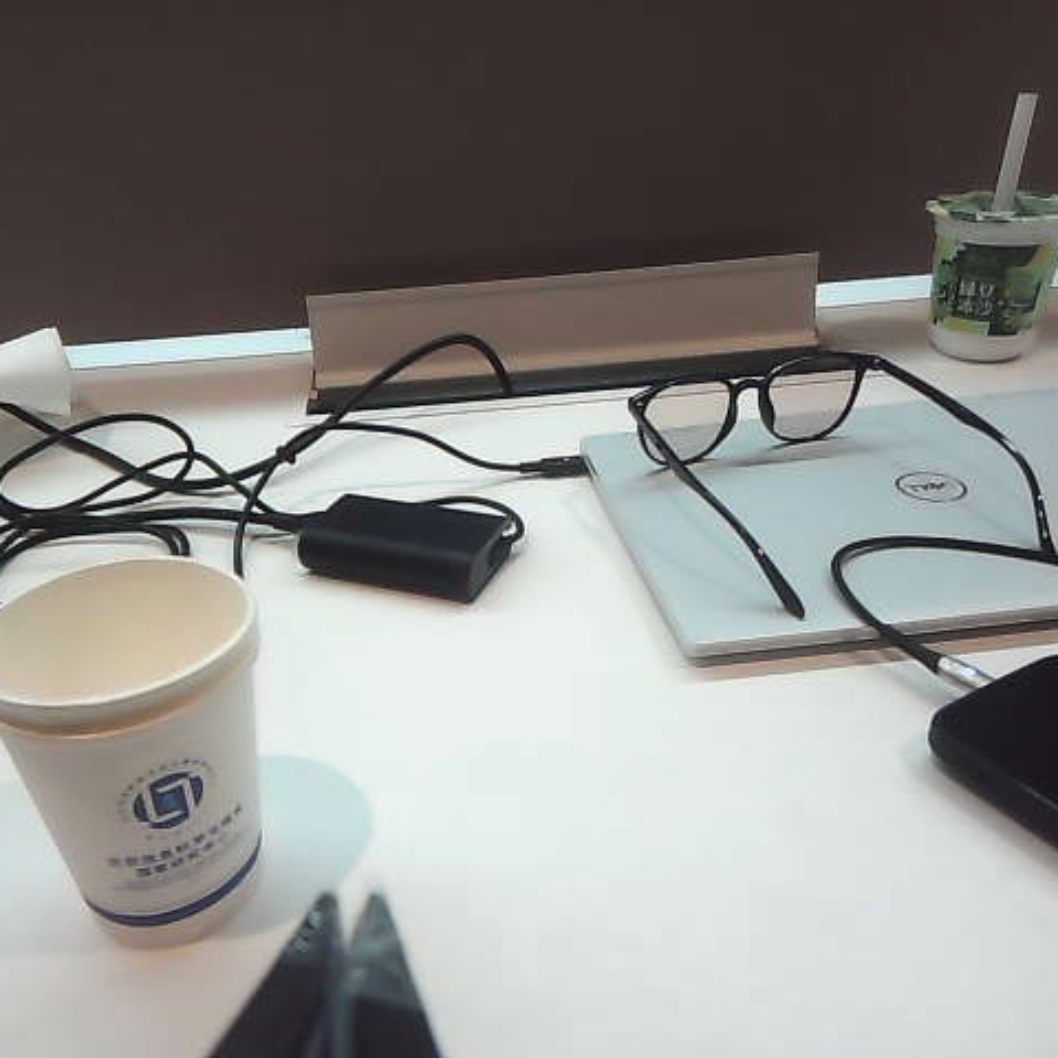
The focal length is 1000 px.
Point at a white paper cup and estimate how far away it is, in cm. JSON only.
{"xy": [122, 746], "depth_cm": 24.8}
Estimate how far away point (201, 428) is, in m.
0.654
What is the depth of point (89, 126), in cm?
68.1
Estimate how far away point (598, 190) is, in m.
0.725
